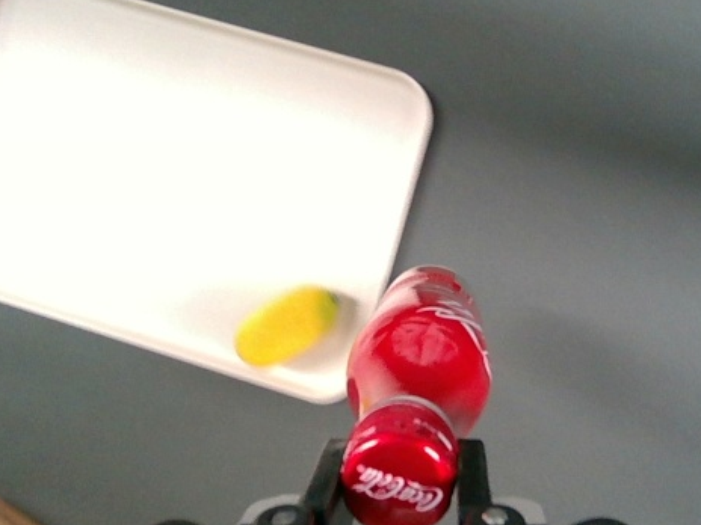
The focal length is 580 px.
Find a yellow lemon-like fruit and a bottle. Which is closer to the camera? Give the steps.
Yellow lemon-like fruit: pixel (280, 331), depth ≈ 42.8 cm
Bottle: pixel (417, 370), depth ≈ 18.3 cm
Comparison: 18.3 < 42.8
Answer: bottle
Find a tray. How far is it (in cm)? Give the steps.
Location: (159, 166)
Opposite edges: (124, 339), (213, 21)
Apparent size = √((213 − 124)² + (339 − 21)²) = 330 px
Real size ≈ 27.1 cm
Depth = focal length × real size ÷ apparent size = 580 × 27.1 ÷ 330 = 47.6 cm
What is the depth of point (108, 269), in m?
0.48
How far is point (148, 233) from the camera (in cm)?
47.7
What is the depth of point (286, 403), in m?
0.48
